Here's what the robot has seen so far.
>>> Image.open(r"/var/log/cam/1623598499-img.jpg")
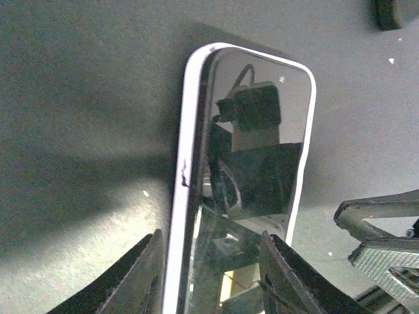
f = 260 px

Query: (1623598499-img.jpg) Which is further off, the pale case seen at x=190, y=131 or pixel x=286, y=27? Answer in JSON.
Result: {"result": "pixel x=286, y=27"}
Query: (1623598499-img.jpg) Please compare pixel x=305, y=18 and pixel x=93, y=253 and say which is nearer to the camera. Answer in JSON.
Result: {"result": "pixel x=93, y=253"}
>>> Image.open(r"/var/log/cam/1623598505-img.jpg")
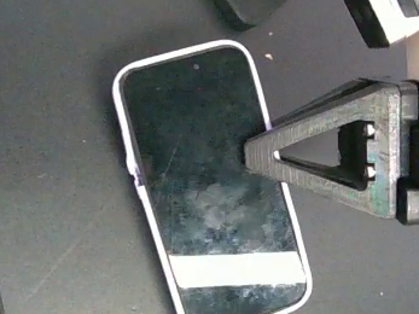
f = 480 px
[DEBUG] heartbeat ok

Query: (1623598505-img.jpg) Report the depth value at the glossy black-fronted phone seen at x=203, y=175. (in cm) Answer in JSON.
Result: {"result_cm": 25.5}
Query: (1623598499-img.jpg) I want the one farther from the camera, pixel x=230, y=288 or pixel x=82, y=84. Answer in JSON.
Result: {"result": "pixel x=230, y=288"}
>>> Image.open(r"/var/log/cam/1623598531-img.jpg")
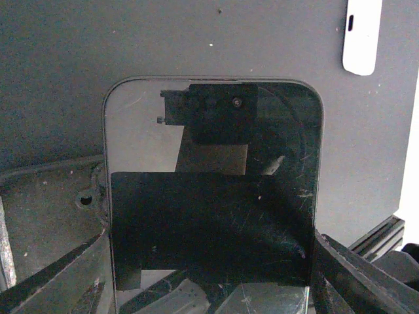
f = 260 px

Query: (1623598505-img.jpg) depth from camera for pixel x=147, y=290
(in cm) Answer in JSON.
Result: {"result_cm": 25.1}
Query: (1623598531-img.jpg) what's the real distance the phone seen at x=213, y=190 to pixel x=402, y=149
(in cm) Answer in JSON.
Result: {"result_cm": 60.4}
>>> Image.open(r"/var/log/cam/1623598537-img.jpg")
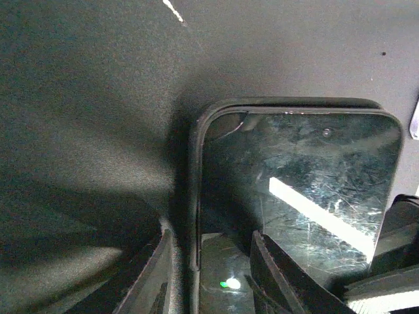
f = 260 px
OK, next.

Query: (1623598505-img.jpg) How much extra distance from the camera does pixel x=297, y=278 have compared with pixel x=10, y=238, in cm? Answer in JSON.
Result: {"result_cm": 5.5}
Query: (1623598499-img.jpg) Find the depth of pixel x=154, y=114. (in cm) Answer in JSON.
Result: {"result_cm": 11.1}
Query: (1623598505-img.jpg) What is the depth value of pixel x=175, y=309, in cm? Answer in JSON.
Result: {"result_cm": 25.8}
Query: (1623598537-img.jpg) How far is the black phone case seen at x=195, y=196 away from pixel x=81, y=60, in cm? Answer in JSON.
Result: {"result_cm": 5.6}
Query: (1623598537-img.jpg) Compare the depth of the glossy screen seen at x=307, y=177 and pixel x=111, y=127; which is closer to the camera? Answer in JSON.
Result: {"result": "pixel x=111, y=127"}
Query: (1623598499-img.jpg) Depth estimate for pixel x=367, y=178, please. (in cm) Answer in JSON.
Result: {"result_cm": 21.8}
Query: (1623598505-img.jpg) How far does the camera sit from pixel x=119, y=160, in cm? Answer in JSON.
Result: {"result_cm": 25.2}
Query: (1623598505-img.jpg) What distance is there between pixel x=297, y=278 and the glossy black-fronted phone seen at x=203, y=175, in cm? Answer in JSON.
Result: {"result_cm": 8.1}
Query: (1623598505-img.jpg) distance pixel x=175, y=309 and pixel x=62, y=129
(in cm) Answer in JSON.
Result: {"result_cm": 11.2}
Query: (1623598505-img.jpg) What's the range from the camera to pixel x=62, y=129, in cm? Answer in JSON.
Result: {"result_cm": 23.6}
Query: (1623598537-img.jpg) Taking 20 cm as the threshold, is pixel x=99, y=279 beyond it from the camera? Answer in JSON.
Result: {"result": false}
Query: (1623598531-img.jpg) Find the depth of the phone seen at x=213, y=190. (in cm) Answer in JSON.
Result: {"result_cm": 8.9}
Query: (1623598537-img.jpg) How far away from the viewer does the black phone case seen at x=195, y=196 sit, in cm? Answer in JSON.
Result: {"result_cm": 9.4}
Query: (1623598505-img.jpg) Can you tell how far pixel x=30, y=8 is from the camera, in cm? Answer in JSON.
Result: {"result_cm": 23.5}
